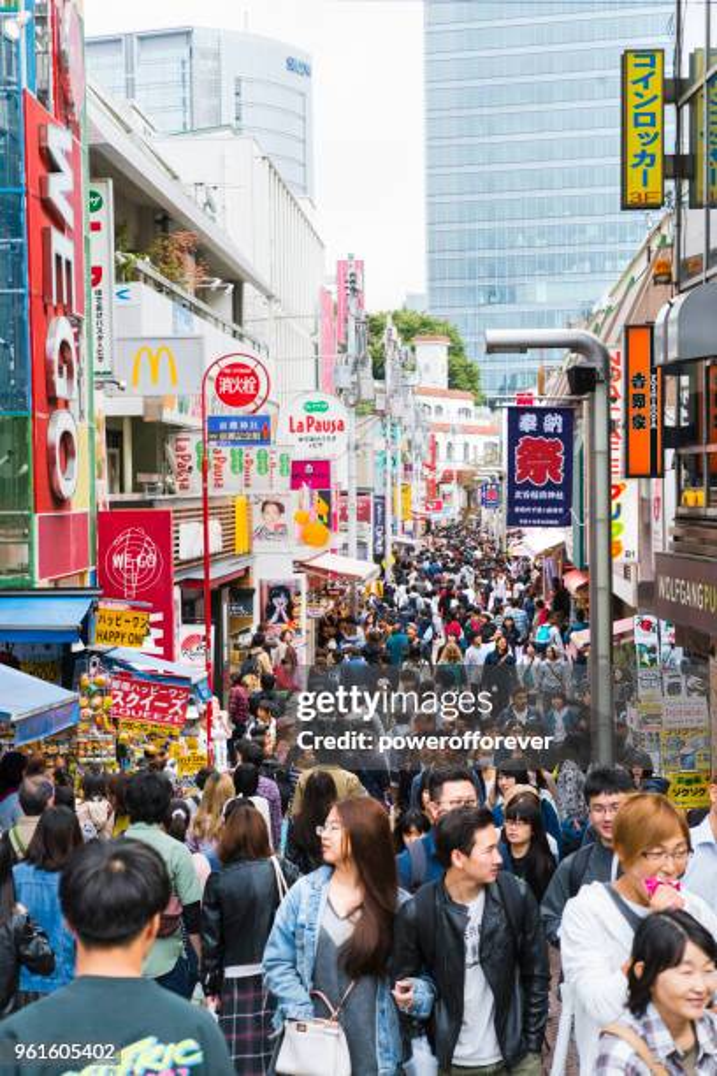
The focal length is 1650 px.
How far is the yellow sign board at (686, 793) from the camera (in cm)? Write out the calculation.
Edges: (669, 791), (708, 791)
Physical size ≈ 26.6 cm
Size in the image = 708 - 669 = 39 px
Depth = focal length × physical size / size in the image = 1650 × 26.6 / 39 = 1125.4 cm
